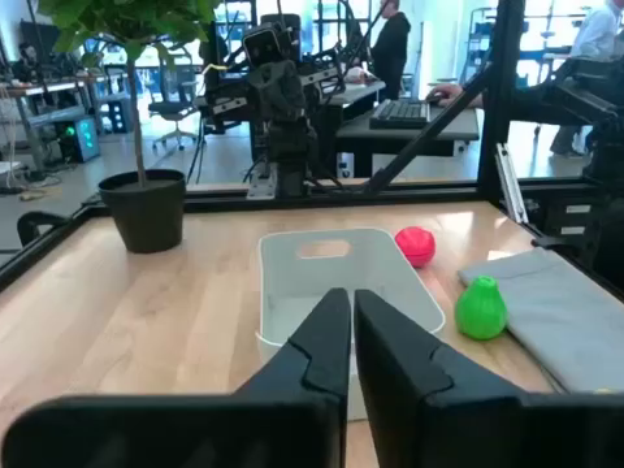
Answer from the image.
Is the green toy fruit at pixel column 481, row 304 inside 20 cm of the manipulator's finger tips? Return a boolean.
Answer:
false
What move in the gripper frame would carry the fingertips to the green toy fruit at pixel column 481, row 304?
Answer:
right: 14.2 cm / down: 13.5 cm / forward: 24.7 cm
